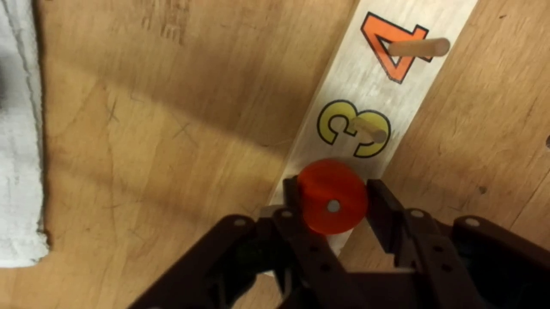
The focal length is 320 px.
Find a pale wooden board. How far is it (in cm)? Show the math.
Pixel: (355, 83)
Opposite edges: (325, 76), (410, 122)
Size in the image = sqrt((410 - 325)**2 + (122 - 76)**2) = 97 px
True size ~ 5.3 cm
Depth = focal length * true size / size in the image = 320 * 5.3 / 97 = 17.5 cm
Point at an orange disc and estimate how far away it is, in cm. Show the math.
Pixel: (333, 190)
Opposite edges: (327, 159), (339, 233)
Size in the image = sqrt((339 - 327)**2 + (233 - 159)**2) = 75 px
True size ~ 3.9 cm
Depth = focal length * true size / size in the image = 320 * 3.9 / 75 = 16.6 cm
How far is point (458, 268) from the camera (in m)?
0.088
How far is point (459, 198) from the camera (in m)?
0.200
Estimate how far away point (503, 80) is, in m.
0.177
